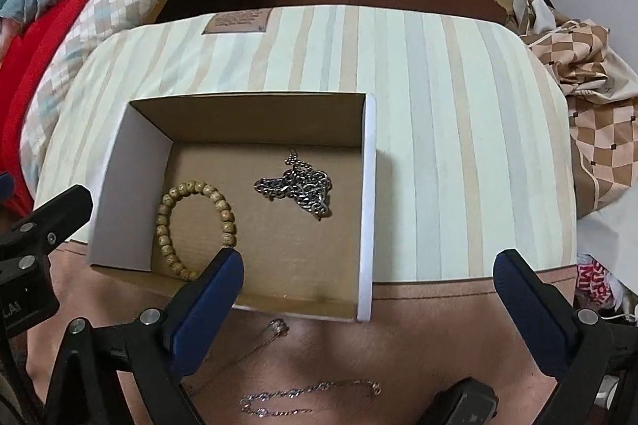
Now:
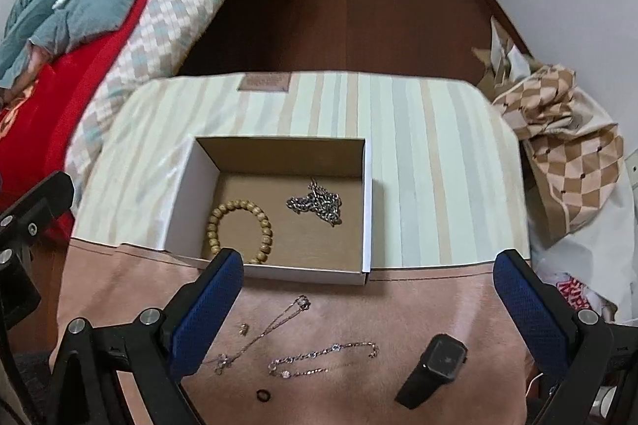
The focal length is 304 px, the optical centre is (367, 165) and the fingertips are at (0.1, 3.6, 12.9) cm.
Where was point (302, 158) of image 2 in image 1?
[279, 121]
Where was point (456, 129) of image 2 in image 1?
[492, 83]
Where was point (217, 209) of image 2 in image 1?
[167, 195]
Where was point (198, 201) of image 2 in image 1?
[142, 184]
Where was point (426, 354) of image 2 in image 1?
[443, 405]
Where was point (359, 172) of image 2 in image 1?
[357, 140]
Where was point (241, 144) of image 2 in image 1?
[195, 105]
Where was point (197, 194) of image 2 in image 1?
[140, 174]
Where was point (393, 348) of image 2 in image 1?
[399, 388]
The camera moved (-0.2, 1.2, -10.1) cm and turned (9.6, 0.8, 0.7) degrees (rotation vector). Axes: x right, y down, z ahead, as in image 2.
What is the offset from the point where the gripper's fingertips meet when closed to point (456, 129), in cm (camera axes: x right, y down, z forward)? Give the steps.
In image 1: (492, 83)
Lens distortion: too large to triangulate
Estimated depth: about 36.2 cm
Right of the camera: about 11.0 cm
Down from the camera: about -4.4 cm
From the fingertips = (right, down, depth) - fingertips = (11.0, -4.4, 36.2) - (0.1, 3.6, 12.9) = (10.9, -8.0, 23.3) cm
Is that point where the fingertips would close? no
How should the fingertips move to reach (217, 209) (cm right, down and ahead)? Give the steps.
In image 1: (167, 195)
Lens distortion: too large to triangulate
Estimated depth: about 29.7 cm
Right of the camera: about -16.2 cm
Down from the camera: about 4.8 cm
From the fingertips = (right, down, depth) - fingertips = (-16.2, 4.8, 29.7) - (0.1, 3.6, 12.9) = (-16.3, 1.2, 16.8) cm
Is that point where the fingertips would close? no
